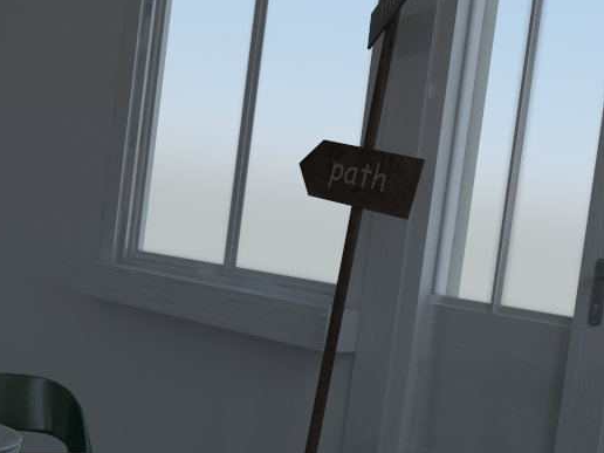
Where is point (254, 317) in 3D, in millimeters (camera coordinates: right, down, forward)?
(-155, 299, 3385)

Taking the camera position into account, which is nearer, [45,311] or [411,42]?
[411,42]

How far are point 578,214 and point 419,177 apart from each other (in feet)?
1.47

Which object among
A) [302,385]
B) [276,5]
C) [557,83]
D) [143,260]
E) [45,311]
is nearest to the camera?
[557,83]

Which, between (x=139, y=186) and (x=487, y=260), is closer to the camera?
(x=487, y=260)

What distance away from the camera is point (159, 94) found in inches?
167

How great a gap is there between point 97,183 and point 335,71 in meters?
1.33

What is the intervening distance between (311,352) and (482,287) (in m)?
0.67

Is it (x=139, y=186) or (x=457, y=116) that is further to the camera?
(x=139, y=186)

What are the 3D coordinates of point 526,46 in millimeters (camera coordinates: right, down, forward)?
(641, -514, 3021)

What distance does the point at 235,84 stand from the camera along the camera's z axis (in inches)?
154

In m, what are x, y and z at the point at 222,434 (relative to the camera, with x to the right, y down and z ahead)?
(-0.28, 0.75, 3.69)

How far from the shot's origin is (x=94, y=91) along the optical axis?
4.47 metres

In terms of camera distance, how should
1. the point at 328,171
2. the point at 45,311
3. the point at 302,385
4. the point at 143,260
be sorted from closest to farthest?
the point at 328,171 → the point at 302,385 → the point at 143,260 → the point at 45,311

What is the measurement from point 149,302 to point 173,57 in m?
1.03

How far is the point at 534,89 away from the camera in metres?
2.99

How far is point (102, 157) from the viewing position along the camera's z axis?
173 inches

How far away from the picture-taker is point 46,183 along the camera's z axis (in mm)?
4680

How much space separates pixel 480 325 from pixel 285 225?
91cm

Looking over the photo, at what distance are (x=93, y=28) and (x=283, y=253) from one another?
1.53m

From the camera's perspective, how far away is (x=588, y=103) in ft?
9.38

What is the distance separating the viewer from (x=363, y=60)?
3.46 m

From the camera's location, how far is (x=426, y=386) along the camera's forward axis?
123 inches
